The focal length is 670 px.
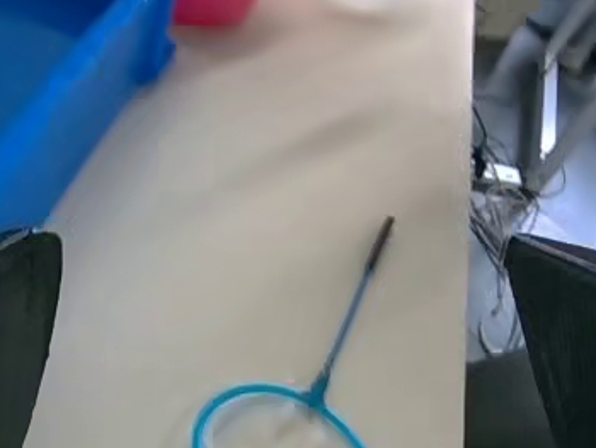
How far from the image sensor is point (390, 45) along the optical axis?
1.527 feet

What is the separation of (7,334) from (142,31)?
25.5cm

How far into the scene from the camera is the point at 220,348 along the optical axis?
250mm

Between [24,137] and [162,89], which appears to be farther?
[162,89]

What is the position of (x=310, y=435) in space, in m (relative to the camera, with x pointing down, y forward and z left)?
(0.076, 0.240, -0.004)

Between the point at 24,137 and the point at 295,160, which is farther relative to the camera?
the point at 295,160

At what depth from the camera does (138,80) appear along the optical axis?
33.9 cm

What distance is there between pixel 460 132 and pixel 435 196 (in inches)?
2.90

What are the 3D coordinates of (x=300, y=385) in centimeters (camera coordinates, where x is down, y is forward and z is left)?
(6.1, 25.3, -0.1)

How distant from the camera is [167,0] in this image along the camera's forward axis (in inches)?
12.33

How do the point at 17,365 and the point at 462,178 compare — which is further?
the point at 462,178

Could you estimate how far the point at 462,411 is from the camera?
0.27 metres

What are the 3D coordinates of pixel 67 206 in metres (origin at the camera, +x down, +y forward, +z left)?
(-0.007, 0.275, 0.097)

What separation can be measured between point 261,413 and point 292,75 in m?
0.22

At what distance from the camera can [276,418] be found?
240 millimetres

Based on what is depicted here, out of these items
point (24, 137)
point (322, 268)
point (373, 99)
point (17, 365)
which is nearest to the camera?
point (17, 365)

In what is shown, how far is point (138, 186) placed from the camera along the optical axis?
296 millimetres

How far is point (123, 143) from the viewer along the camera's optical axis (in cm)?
31.2

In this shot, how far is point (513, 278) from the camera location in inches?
3.88

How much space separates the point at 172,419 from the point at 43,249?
150mm

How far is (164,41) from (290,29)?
0.417ft

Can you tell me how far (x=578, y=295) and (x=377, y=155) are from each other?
0.969ft

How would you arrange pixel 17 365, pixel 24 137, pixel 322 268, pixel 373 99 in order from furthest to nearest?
pixel 373 99 → pixel 322 268 → pixel 24 137 → pixel 17 365
